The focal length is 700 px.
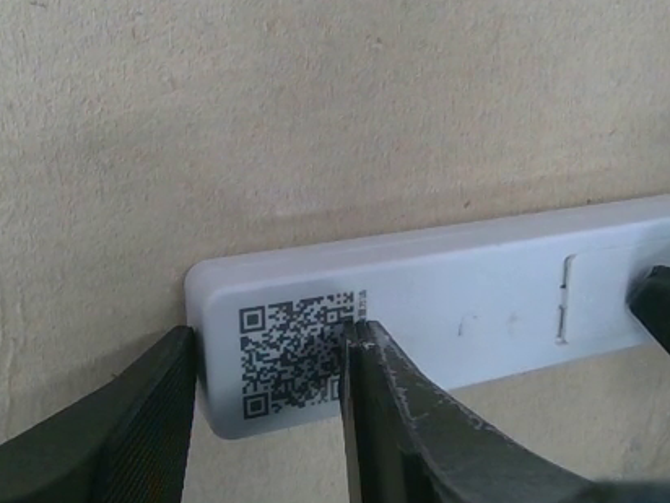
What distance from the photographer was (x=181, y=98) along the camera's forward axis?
143 millimetres

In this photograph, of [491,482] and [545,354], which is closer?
[491,482]

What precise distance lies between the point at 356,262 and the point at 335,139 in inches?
1.18

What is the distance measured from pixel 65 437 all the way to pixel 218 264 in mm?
66

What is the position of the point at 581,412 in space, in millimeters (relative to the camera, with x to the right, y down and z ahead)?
(75, 49, 218)

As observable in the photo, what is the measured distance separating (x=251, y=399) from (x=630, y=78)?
13.2 cm

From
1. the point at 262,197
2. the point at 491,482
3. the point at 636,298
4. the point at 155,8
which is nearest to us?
the point at 491,482

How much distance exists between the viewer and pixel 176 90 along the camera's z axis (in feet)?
0.467

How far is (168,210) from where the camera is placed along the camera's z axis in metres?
0.149

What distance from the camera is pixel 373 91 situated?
0.160 meters

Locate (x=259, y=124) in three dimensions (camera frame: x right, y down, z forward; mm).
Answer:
(-17, -28, 152)

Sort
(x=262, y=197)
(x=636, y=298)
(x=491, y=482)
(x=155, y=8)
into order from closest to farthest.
(x=491, y=482) → (x=155, y=8) → (x=262, y=197) → (x=636, y=298)

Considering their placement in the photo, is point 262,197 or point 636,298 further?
point 636,298

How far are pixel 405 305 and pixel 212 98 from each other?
0.061m

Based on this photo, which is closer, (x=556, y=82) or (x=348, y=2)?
(x=348, y=2)

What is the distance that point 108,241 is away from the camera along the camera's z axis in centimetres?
14.6

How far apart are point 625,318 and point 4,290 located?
0.481ft

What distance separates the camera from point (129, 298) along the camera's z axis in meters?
0.151

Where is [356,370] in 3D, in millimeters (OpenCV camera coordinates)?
(4, 22, 129)

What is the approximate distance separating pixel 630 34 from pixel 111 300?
0.487 feet

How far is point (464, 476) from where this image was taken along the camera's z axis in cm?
7.5

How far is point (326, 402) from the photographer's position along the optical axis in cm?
15.4

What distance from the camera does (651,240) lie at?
0.577ft
